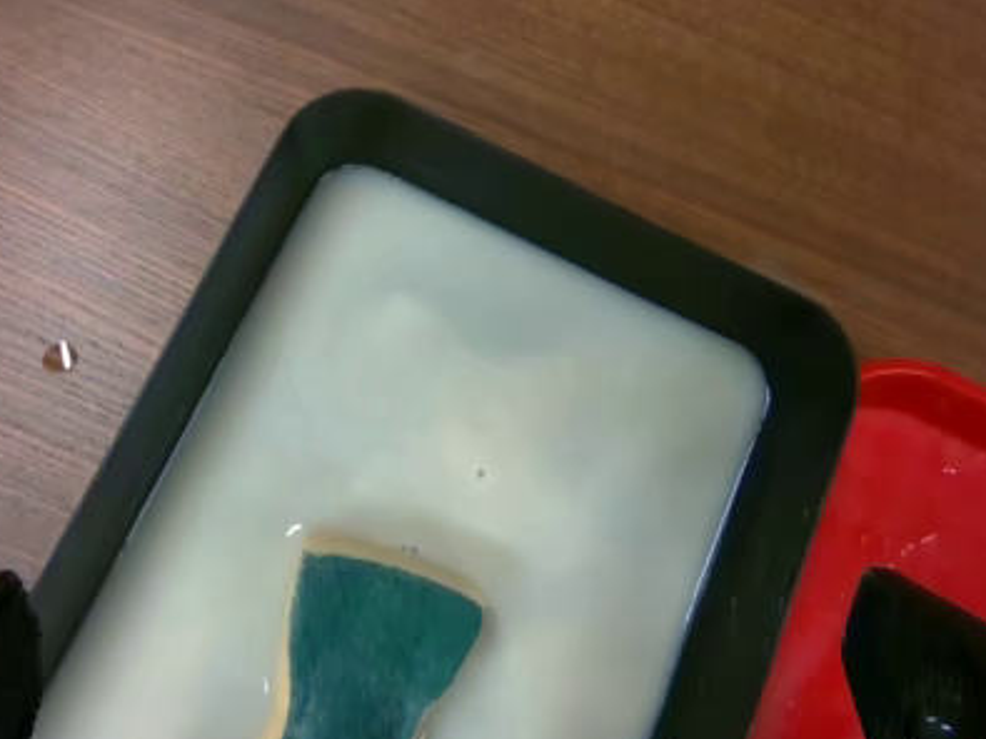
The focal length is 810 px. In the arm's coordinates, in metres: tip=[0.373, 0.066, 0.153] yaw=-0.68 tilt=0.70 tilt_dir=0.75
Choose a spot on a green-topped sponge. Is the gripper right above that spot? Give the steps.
Green-topped sponge: at (383, 625)
Spot straight below the gripper: (377, 557)
Gap right in the image ≈ 0.002 m
Gap up in the image ≈ -0.020 m
Image right, in the arm's axes = (cos(yaw), sin(yaw)) = (cos(-0.68), sin(-0.68)) = (0.778, -0.629)
Image up, in the arm's axes = (-sin(yaw), cos(yaw)) = (0.629, 0.778)
Move = gap right * image right + gap up * image up = 0.002 * (0.778, -0.629) + (-0.020) * (0.629, 0.778) = (-0.011, -0.017) m
Goal = tip + move = (0.373, 0.066) + (-0.011, -0.017) = (0.362, 0.049) m
Distance to move = sqrt((-0.011)^2 + (-0.017)^2) = 0.02025 m
Lined up (within 0.02 m)? 0.02025 >= 0.02, so no
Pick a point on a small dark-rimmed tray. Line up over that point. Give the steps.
Small dark-rimmed tray: at (355, 128)
Spot straight below the gripper: (377, 557)
Gap right in the image ≈ -0.011 m
Gap up in the image ≈ 0.130 m
Image right, in the arm's axes = (cos(yaw), sin(yaw)) = (cos(-0.68), sin(-0.68)) = (0.778, -0.629)
Image up, in the arm's axes = (-sin(yaw), cos(yaw)) = (0.629, 0.778)
Move = gap right * image right + gap up * image up = -0.011 * (0.778, -0.629) + 0.130 * (0.629, 0.778) = (0.073, 0.108) m
Goal = tip + move = (0.373, 0.066) + (0.073, 0.108) = (0.446, 0.174) m
Distance to move = sqrt(0.073^2 + 0.108^2) = 0.130 m
Lined up before the move (within 0.02 m)? 0.130 >= 0.02, so no
